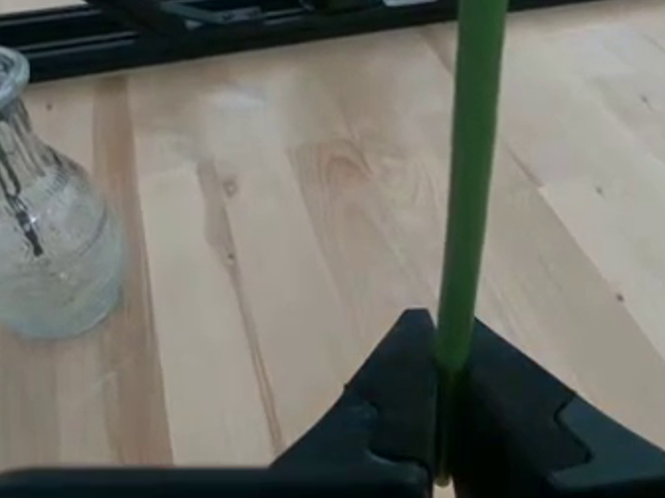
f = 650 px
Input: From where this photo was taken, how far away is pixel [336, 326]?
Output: It's roughly 32.7 centimetres from the lens.
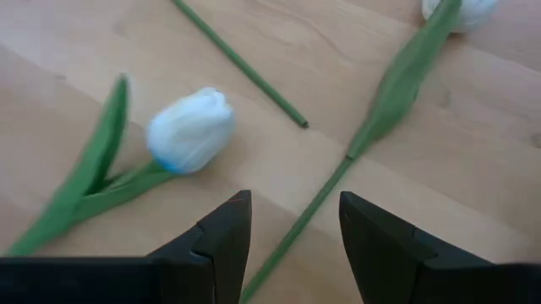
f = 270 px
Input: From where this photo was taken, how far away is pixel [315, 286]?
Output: It's roughly 13.1 centimetres from the lens.
